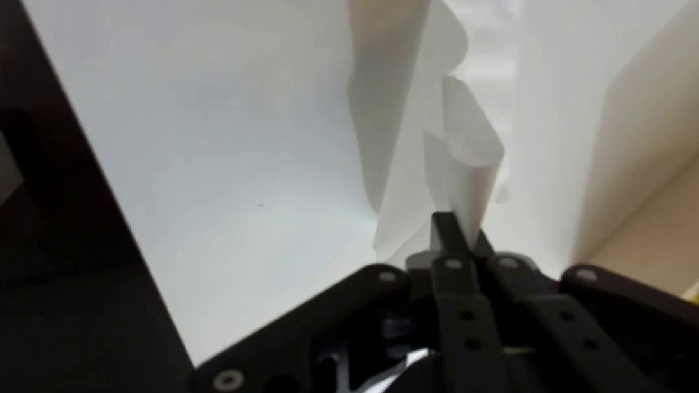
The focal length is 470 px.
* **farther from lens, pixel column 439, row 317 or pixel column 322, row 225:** pixel column 322, row 225
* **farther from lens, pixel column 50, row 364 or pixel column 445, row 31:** pixel column 50, row 364
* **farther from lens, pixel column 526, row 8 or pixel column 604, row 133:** pixel column 604, row 133
